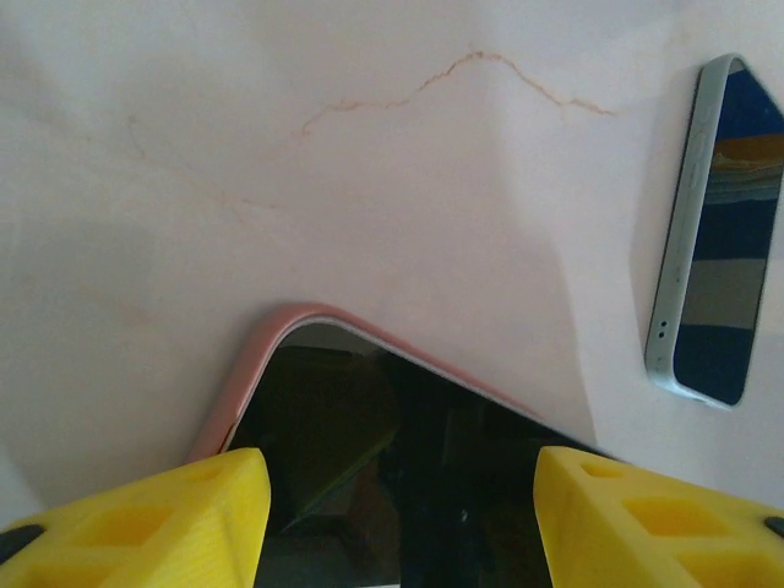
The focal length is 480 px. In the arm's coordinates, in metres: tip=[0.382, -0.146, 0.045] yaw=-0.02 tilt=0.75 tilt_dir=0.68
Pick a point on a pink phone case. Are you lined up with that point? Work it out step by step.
Pink phone case: at (289, 317)
Where the gripper would land, going straight down: (343, 444)
Gap right in the image ≈ -0.012 m
Gap up in the image ≈ 0.030 m
Image right, in the arm's axes = (cos(yaw), sin(yaw)) = (cos(-0.02), sin(-0.02)) = (1.000, -0.020)
Image up, in the arm's axes = (-sin(yaw), cos(yaw)) = (0.020, 1.000)
Move = gap right × image right + gap up × image up = -0.012 × (1.000, -0.020) + 0.030 × (0.020, 1.000) = (-0.011, 0.030) m
Target = tip + move = (0.382, -0.146) + (-0.011, 0.030) = (0.371, -0.116) m
Length of the move = √((-0.011)² + 0.030²) = 0.032 m
Lined up (within 0.02 m)? 0.032 ≥ 0.02, so no
